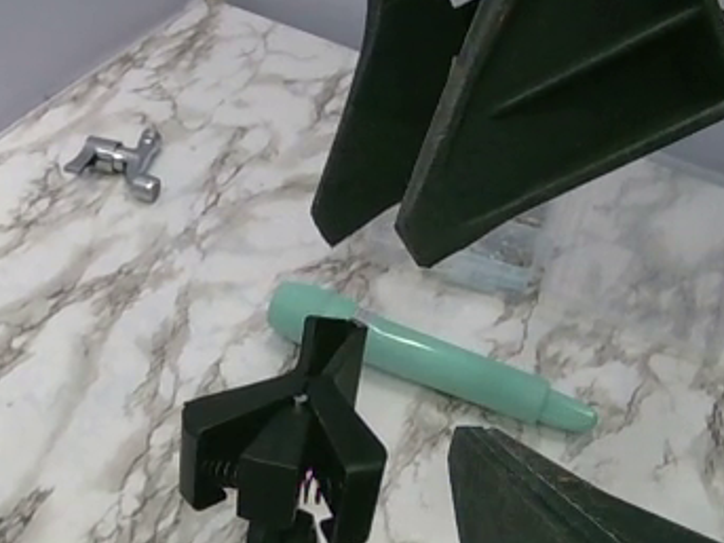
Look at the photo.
Work out how far left or right the green microphone is from the claw.
(A) 4.6 inches to the left
(B) 4.6 inches to the right
B

How far ahead of the fingertips is the green microphone, measured along the gripper's pointing direction?
(A) 10.9 inches
(B) 5.8 inches
(C) 20.4 inches
(D) 38.4 inches
A

